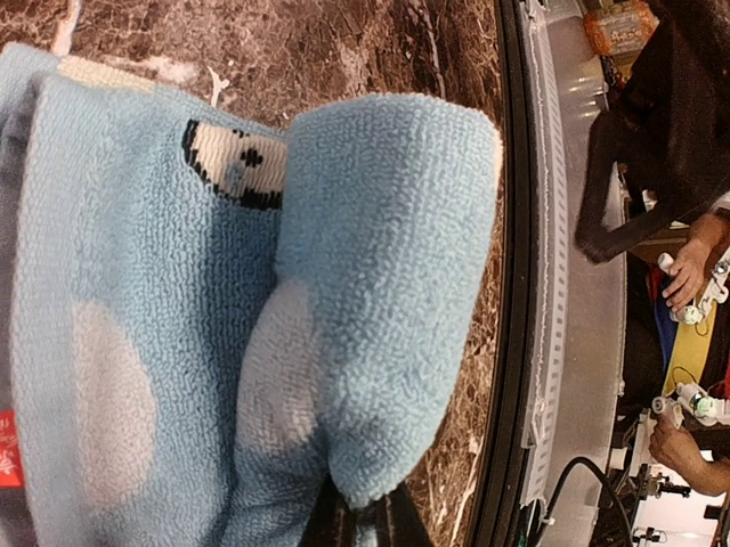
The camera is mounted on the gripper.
[request] What left-right and up-down translation of the end effector aligns it with the medium blue spotted towel at column 232, row 339, leaving depth alone? Round it.
[reply] 3 centimeters to the left, then 3 centimeters up
